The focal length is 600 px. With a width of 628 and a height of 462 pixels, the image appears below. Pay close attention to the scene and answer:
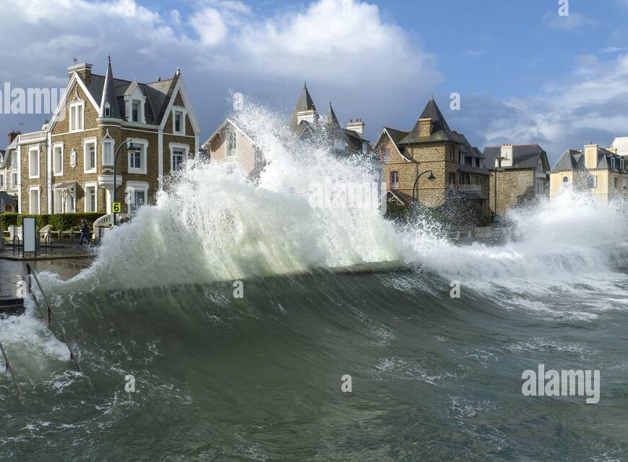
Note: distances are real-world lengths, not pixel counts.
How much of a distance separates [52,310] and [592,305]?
16303 millimetres

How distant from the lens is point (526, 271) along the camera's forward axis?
1015 inches

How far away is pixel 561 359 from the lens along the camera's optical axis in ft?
39.5

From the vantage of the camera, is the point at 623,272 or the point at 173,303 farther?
the point at 623,272

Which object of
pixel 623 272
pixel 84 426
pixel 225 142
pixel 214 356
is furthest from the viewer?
pixel 225 142

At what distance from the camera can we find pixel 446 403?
9175 mm

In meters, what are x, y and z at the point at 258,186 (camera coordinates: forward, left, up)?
(20.70, 1.90, 1.52)

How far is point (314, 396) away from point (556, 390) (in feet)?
13.2

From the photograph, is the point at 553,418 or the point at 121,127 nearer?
the point at 553,418

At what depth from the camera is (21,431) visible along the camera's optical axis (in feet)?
26.2

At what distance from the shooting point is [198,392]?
9546 millimetres

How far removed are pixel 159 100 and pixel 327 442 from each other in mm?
45672

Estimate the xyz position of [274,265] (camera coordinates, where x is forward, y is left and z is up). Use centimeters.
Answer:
(1791, 117, -104)

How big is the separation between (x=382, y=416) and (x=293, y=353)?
391 centimetres

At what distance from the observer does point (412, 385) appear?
10.3 meters

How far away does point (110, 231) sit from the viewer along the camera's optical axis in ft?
50.9

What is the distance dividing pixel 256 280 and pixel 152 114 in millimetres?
36003

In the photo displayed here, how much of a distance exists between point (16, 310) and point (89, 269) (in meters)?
2.67

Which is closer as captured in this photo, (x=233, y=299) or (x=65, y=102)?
(x=233, y=299)

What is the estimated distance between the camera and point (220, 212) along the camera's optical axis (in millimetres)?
17606

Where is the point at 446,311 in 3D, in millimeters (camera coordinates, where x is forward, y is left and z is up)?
(17449, -3925, -2398)

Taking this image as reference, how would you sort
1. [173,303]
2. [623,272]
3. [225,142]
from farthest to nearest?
[225,142]
[623,272]
[173,303]

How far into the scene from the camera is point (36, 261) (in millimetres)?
19971
